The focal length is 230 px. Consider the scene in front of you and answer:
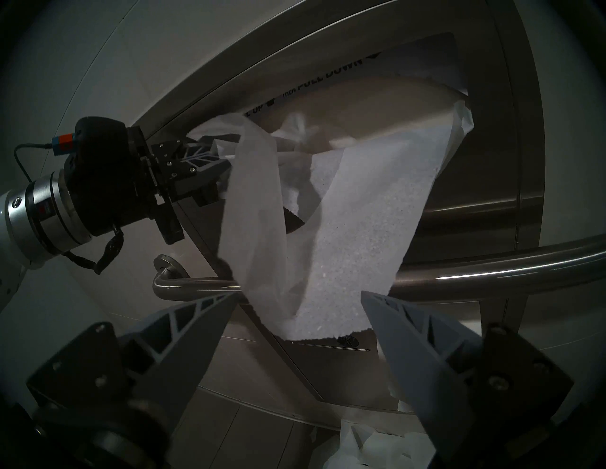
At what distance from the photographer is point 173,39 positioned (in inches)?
7.63

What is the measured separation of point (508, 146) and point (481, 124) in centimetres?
3.1

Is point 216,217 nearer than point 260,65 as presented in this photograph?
No

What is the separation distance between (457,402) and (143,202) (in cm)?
24.1

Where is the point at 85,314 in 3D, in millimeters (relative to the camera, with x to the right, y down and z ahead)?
(-1065, 407, 955)

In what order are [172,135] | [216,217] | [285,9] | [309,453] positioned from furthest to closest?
[309,453] > [216,217] > [172,135] > [285,9]

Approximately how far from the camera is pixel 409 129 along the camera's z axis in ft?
0.652

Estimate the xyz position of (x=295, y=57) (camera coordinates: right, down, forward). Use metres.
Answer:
(-0.003, -0.143, 0.173)

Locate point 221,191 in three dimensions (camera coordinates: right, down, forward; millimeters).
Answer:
(-99, -53, 289)

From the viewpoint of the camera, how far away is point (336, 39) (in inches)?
6.13

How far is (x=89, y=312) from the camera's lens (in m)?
0.974

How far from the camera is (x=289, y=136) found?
23.3 cm

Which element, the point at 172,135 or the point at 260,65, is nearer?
the point at 260,65

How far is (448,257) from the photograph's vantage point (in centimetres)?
24.5

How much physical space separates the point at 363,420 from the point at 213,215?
761 mm

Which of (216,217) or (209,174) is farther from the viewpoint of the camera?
(216,217)

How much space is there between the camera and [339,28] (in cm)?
15.0

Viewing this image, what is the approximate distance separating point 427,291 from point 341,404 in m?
0.573

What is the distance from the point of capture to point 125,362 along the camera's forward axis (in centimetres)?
6.2

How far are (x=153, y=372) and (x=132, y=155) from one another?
0.630 feet

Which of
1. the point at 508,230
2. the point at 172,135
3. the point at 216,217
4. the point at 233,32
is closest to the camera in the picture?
the point at 233,32

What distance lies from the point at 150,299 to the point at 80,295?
75.7 cm

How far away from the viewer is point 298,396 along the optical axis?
663mm
